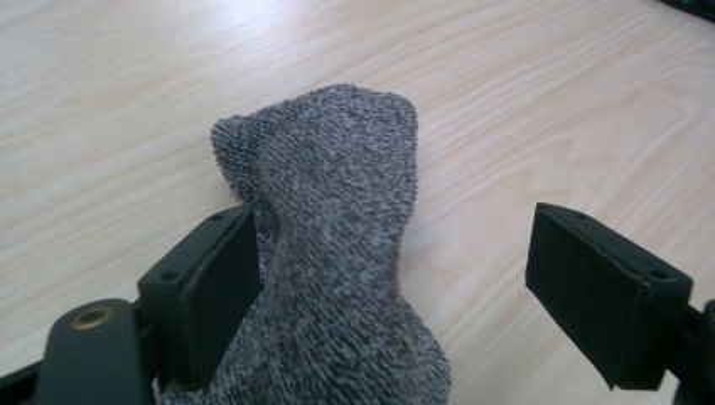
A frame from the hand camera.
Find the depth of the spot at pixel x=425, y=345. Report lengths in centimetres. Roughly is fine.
12 centimetres

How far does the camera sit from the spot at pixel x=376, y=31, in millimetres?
233 millimetres

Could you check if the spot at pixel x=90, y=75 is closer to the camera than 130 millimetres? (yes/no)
no

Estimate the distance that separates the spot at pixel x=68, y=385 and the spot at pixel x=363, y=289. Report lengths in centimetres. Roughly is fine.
7 centimetres

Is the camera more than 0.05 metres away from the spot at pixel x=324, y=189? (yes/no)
yes

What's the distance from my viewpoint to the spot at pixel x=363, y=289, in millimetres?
101 millimetres

